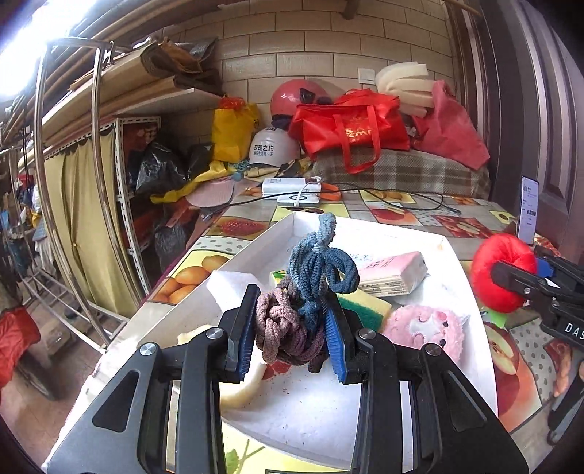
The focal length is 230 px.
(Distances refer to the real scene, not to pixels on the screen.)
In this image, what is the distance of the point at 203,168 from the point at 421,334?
0.884 metres

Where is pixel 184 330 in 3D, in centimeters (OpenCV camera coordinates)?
(-8.9, 7.8, 16.5)

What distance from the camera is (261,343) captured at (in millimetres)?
92

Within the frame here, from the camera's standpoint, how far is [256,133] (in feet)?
2.706

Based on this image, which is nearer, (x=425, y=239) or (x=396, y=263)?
(x=396, y=263)

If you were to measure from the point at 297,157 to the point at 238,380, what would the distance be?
0.868 m

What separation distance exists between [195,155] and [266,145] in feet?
0.968

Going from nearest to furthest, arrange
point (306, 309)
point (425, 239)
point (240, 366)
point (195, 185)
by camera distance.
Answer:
point (240, 366), point (306, 309), point (425, 239), point (195, 185)

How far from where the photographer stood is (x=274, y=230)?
310 mm

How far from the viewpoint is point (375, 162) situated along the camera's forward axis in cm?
64.9

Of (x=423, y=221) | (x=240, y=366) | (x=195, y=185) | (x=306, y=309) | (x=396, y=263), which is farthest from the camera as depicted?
(x=195, y=185)

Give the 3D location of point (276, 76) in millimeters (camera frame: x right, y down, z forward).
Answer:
(-62, -776, 868)

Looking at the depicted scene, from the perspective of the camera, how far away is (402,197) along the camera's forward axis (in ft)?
1.869

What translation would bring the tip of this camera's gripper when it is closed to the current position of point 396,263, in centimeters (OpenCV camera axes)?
(10.0, -1.1, 6.2)

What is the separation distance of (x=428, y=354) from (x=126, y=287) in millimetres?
1174

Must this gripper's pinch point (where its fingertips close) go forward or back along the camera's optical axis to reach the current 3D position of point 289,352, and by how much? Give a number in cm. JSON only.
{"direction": "back", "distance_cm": 3.7}

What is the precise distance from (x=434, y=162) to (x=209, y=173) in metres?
0.837

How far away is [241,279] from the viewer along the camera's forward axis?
179 millimetres

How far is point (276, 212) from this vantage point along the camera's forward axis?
0.477 m

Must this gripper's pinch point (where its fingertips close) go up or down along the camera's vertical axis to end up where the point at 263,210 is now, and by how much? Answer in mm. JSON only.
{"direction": "up", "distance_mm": 94}

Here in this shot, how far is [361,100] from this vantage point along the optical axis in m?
0.643

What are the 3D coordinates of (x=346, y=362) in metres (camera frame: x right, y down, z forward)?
(0.019, 0.042, 0.066)

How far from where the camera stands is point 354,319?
0.089m

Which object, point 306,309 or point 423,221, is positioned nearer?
point 306,309

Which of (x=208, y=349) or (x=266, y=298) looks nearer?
(x=208, y=349)

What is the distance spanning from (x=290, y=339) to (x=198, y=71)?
1.066 meters

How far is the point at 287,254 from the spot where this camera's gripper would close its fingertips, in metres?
0.183
